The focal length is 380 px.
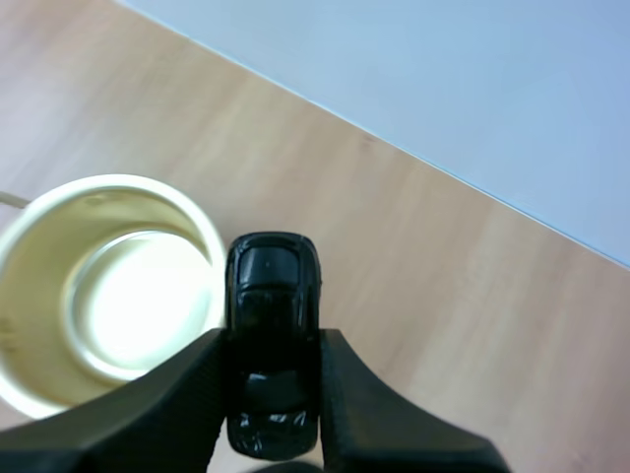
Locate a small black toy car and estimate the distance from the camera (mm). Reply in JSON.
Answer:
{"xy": [273, 334], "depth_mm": 109}

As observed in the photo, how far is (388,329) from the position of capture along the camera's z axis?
1.038 ft

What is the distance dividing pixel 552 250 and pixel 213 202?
306mm

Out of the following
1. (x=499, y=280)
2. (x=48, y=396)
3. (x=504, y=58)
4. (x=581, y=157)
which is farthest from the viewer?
(x=504, y=58)

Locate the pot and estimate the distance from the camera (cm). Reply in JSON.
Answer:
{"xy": [103, 286], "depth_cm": 31.2}

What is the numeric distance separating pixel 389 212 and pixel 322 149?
0.09 meters

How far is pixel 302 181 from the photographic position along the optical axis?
351mm

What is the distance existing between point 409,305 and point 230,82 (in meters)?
0.28

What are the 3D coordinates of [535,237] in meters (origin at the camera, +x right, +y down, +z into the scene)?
(0.195, -0.002, 0.339)

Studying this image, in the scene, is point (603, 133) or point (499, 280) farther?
point (603, 133)

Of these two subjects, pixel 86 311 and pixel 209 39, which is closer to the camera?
pixel 86 311

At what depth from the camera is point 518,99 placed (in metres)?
0.37

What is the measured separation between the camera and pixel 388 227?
1.117 feet

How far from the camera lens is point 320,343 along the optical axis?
11.1 centimetres

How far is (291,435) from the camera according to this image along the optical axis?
0.11m

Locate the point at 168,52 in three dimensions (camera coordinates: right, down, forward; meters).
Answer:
(-0.153, -0.193, 0.389)

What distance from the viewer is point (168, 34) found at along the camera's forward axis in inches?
15.52

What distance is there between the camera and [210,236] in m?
0.26

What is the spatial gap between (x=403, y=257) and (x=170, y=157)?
0.23 meters
